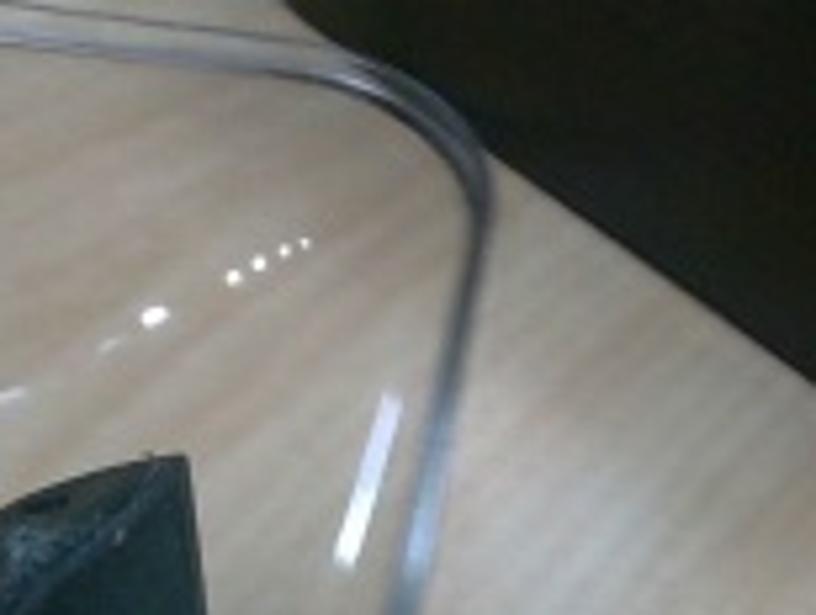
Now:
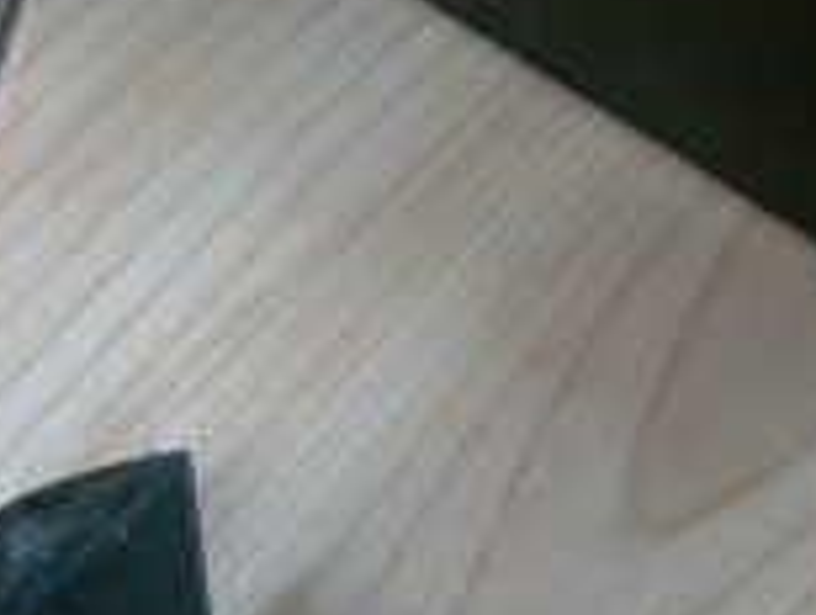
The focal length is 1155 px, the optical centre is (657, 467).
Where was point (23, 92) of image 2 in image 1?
[485, 395]
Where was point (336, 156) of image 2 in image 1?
[727, 472]
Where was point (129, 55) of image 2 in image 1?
[562, 375]
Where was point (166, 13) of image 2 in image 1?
[586, 344]
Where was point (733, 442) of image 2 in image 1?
out of view
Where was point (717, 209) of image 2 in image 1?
out of view
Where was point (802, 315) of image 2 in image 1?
out of view
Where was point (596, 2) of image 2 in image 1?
out of view
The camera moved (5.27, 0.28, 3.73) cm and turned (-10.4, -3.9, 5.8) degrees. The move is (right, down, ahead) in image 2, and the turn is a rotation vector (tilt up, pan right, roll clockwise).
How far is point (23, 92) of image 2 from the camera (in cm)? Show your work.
In image 1: (485, 395)
Lens distortion: small
With the camera's turn undone = (485, 395) rotated by (10.4, 3.9, -5.8) degrees = (544, 196)
Disparity in x = 544 - 23 = 521 px
Pixels from centre = 544 - 657 = -113 px
Depth = (focal length · move right - pixels from centre · move ahead) / disparity = (1155 · 5.27 - (-113) · 3.73) / 521 = (6086.85 - (-421.49)) / 521 = 6508.34 / 521 = 12.5 cm
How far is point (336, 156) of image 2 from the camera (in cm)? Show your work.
In image 1: (727, 472)
Lens distortion: small
With the camera's turn undone = (727, 472) rotated by (10.4, 3.9, -5.8) degrees = (798, 248)
Disparity in x = 798 - 336 = 462 px
Pixels from centre = 798 - 657 = 141 px
Depth = (focal length · move right - pixels from centre · move ahead) / disparity = (1155 · 5.27 - 141 · 3.73) / 462 = (6086.85 - 525.93) / 462 = 5560.92 / 462 = 12.0 cm
